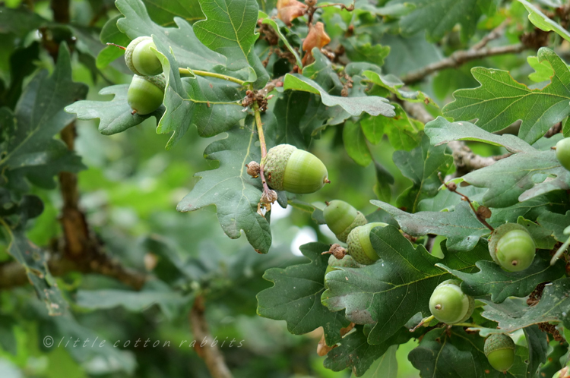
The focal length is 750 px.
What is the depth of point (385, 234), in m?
0.280
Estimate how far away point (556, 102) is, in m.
0.287
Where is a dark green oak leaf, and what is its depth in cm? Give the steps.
Position in the image: (393, 283)
Edge pixels: (330, 309), (484, 244)
Size in pixels = sqrt((484 - 330)^2 + (309 - 244)^2) = 167 px
True size: about 6.2 cm
Distance = focal length * true size / size in pixels = 750 * 6.2 / 167 = 27.8 cm
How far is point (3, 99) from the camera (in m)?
0.415
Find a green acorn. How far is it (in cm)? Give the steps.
Position in the image: (293, 170)
Edge pixels: (261, 160), (330, 181)
Size in pixels = sqrt((330 - 261)^2 + (181 - 160)^2) = 72 px
True size: about 2.6 cm
Distance = focal length * true size / size in pixels = 750 * 2.6 / 72 = 27.1 cm
